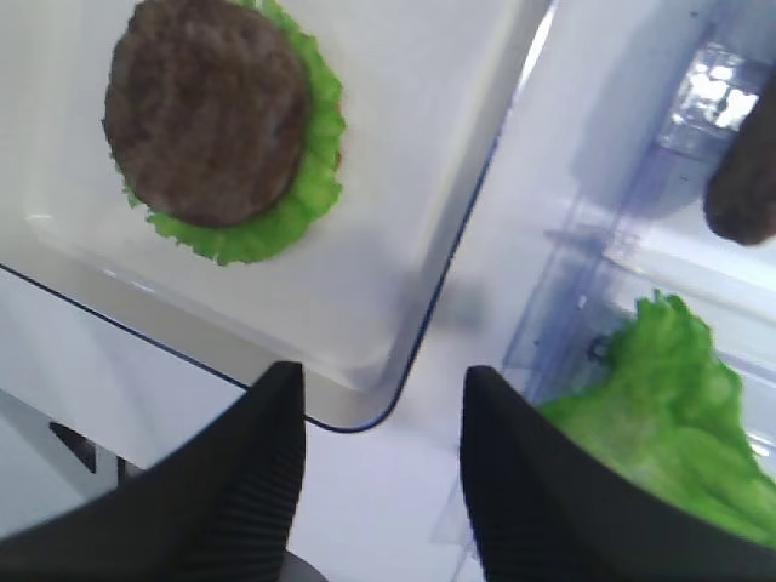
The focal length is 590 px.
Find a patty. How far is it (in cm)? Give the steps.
Pixel: (209, 93)
Edges: (105, 97), (303, 126)
Apparent span = √((303 - 105)² + (126 - 97)²) = 200 px
True span ≈ 8.5 cm
Depth = focal length · true span / apparent span = 590 · 8.5 / 200 = 25.1 cm
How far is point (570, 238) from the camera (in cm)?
24.3
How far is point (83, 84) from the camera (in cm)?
30.2
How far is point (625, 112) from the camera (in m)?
0.23
